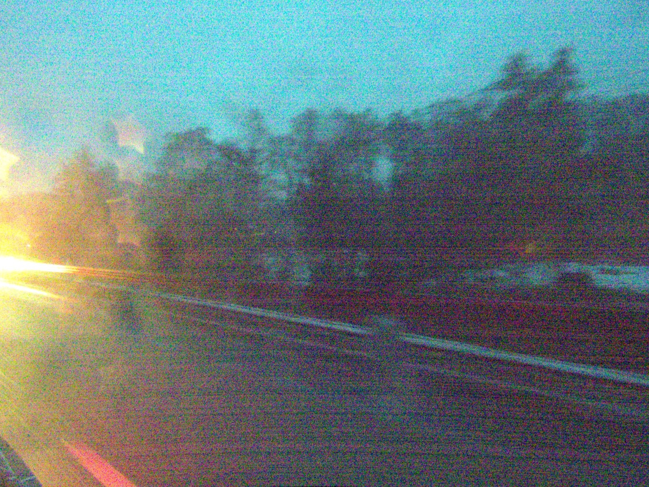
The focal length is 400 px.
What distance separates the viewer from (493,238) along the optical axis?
38.9m

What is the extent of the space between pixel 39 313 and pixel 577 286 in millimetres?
35978

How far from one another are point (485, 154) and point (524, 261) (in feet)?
35.1

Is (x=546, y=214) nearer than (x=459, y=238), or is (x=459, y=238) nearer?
(x=546, y=214)

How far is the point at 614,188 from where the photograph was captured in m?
35.8

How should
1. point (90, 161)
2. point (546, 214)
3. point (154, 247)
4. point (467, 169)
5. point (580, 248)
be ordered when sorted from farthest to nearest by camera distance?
point (90, 161), point (154, 247), point (467, 169), point (580, 248), point (546, 214)

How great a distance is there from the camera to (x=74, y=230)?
7471cm

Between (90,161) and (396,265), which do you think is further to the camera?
(90,161)

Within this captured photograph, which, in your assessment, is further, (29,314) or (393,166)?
(393,166)

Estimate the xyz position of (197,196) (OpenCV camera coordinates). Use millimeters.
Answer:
(-16546, -5994, 52451)

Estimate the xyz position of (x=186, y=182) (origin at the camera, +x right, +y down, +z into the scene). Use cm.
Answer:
(-1794, -778, 5230)

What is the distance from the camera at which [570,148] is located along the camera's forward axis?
111 ft

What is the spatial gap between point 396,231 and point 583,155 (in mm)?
24406

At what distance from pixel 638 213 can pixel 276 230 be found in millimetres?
69859

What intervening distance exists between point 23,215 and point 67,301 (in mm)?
23257

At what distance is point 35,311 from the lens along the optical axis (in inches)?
377

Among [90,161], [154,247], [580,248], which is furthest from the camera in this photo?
[90,161]

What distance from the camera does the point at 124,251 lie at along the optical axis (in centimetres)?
7252

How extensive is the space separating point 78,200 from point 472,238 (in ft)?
197

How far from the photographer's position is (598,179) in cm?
3624

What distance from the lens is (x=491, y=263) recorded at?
1602 inches

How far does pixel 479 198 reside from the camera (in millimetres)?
38319

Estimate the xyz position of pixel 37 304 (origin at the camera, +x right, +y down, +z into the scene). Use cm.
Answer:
(-769, 158, 1068)
